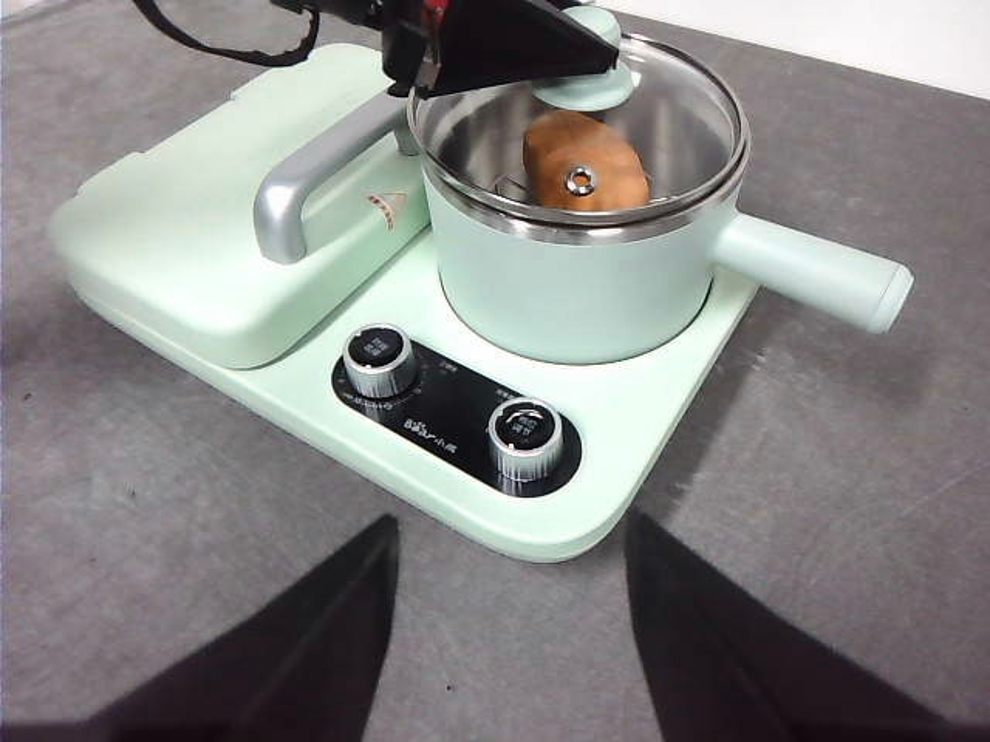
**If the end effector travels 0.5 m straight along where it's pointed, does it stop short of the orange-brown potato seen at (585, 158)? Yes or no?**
No.

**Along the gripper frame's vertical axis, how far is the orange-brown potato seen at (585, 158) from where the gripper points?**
You'd move 46 mm up.

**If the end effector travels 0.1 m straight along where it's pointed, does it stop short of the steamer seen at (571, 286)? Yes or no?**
Yes.

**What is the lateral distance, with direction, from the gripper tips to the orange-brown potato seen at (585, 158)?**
Close to 36 mm to the right.

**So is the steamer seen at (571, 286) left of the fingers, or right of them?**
I'd say right.

